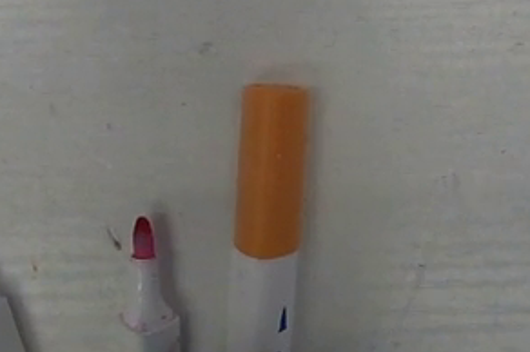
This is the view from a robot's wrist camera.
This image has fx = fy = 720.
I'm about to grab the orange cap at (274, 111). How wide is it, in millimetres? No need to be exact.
Roughly 12 millimeters.
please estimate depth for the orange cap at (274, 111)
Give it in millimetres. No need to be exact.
Roughly 123 millimeters.
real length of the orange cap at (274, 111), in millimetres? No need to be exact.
Roughly 31 millimeters.
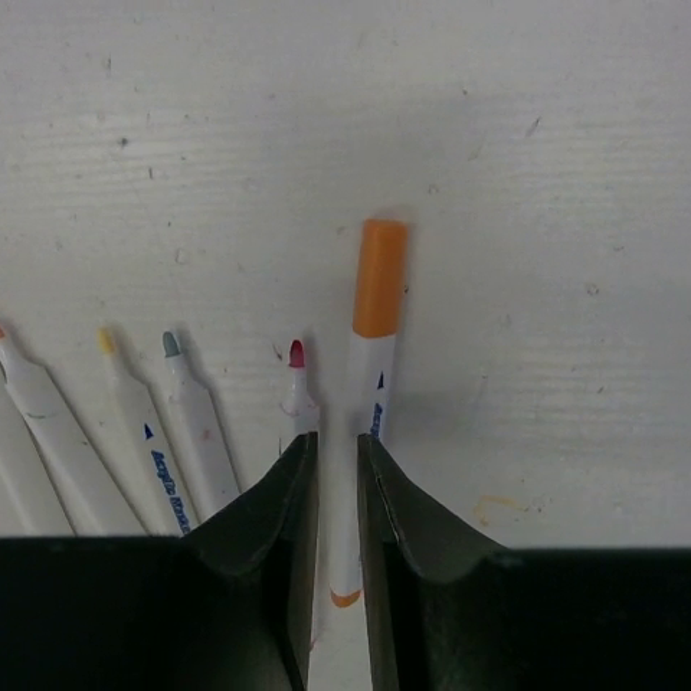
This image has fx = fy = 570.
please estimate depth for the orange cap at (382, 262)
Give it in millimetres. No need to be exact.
Roughly 150 millimeters.
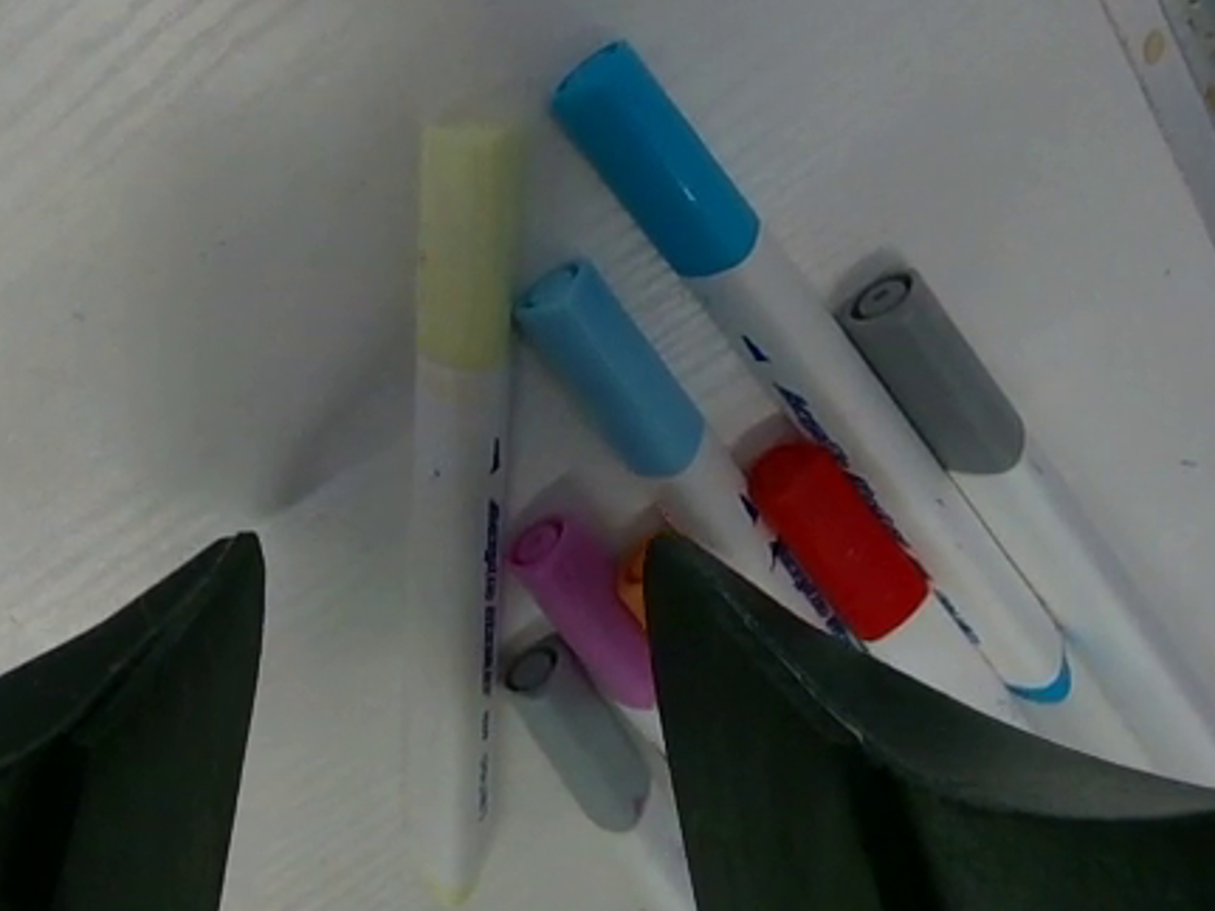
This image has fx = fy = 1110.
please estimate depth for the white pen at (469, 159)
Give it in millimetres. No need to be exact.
Roughly 137 millimeters.
